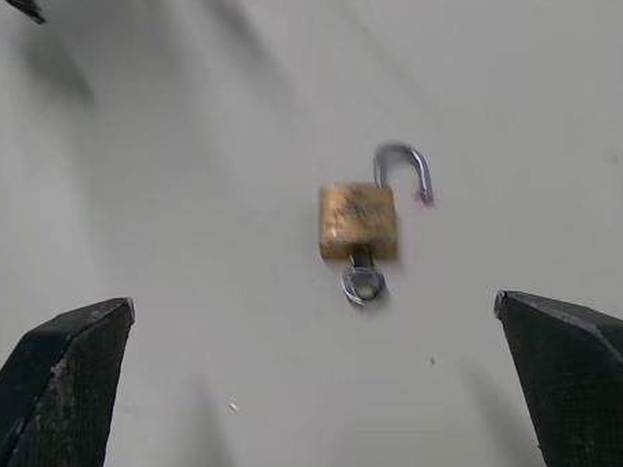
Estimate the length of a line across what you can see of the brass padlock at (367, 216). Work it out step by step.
Real size ≈ 2.8 cm
Edges: (320, 190), (395, 232)
Apparent size = √((395 - 320)² + (232 - 190)²) = 86 px
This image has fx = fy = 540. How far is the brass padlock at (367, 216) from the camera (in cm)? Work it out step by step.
Distance = focal length × real size / apparent size = 540 × 2.8 / 86 = 17.6 cm
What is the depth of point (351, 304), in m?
0.163
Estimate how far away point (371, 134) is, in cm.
19.9
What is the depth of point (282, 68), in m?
0.221
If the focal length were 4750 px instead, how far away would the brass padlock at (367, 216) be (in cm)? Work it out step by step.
Distance = focal length × real size / apparent size = 4750 × 2.8 / 86 = 154.7 cm
